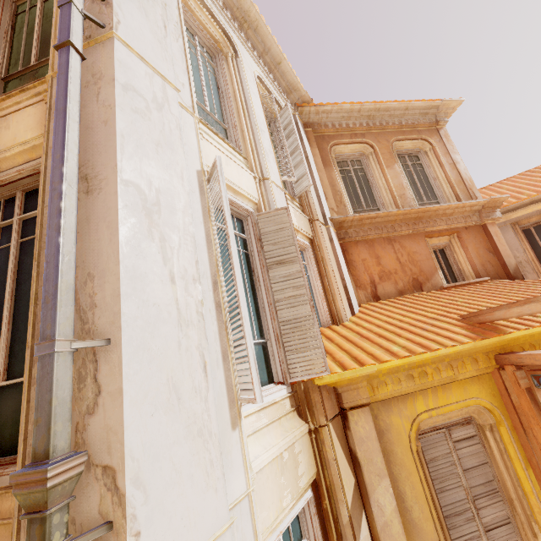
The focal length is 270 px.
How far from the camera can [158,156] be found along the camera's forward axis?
7.69ft

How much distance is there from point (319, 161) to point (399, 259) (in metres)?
3.74

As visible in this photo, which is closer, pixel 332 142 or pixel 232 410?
pixel 232 410

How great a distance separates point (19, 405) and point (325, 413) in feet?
10.4

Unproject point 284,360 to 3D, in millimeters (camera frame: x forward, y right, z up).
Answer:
(3646, 188, -1214)

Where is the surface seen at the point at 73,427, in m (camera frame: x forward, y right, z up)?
(1.48, -1.08, -0.86)

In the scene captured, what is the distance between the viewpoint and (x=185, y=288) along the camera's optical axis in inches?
82.7

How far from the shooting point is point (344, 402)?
12.9 ft

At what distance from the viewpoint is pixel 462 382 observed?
4516 millimetres

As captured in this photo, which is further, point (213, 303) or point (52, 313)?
point (213, 303)

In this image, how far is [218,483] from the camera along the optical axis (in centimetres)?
178

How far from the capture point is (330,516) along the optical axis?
315 cm

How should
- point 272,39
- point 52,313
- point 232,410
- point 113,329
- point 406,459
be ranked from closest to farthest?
point 52,313, point 113,329, point 232,410, point 406,459, point 272,39

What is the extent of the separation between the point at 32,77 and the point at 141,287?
12.5 ft

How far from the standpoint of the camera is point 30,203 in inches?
112

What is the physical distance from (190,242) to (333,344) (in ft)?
11.1

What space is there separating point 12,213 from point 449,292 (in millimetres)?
8744

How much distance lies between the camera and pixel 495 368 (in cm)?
451

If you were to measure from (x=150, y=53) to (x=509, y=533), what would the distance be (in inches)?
314

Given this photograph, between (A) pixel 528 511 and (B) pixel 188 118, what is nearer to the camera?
(B) pixel 188 118

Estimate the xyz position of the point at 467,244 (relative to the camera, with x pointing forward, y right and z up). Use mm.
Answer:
(8227, 5977, 784)

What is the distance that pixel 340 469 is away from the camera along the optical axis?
3430 millimetres

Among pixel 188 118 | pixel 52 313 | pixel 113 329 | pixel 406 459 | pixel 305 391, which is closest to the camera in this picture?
pixel 52 313
